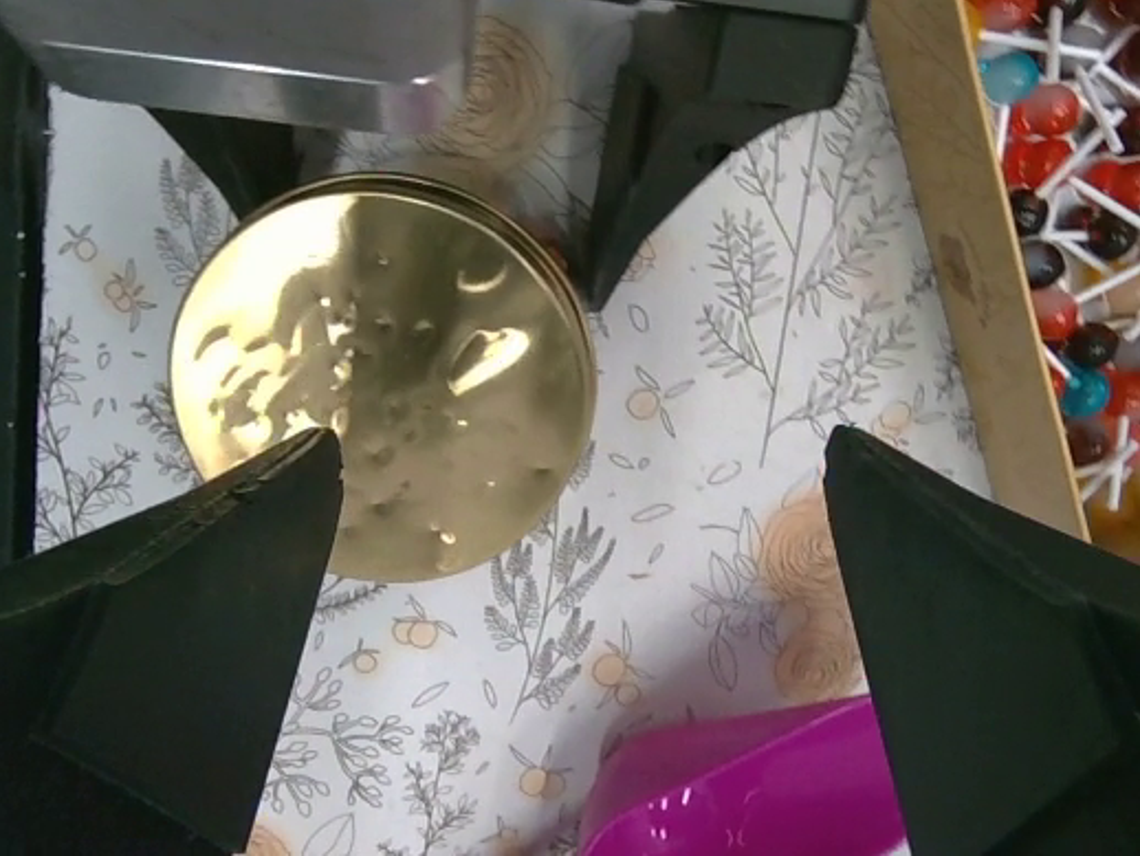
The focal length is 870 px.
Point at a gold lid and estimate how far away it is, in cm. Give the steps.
Location: (381, 311)
Edges: (222, 247), (556, 496)
Size in pixels = √((556 - 222)² + (496 - 247)²) = 417 px
Actual size ≈ 7.9 cm
Distance = focal length × actual size / size in pixels = 870 × 7.9 / 417 = 16.5 cm
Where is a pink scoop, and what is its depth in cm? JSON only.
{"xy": [788, 780], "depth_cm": 25.9}
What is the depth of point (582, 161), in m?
0.235
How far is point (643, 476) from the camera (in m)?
0.259
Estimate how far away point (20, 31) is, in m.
0.072
